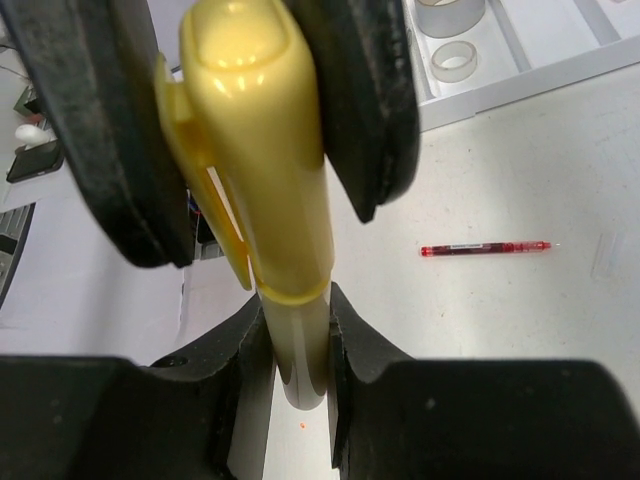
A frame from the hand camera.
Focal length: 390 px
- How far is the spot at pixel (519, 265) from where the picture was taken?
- Approximately 14.3 in.
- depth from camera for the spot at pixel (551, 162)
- Roughly 15.4 in.
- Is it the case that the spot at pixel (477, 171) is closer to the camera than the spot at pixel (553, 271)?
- no
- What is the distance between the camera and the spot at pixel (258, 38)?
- The camera is 1.7 in from the spot at pixel (258, 38).
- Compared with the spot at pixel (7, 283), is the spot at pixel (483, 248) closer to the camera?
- yes
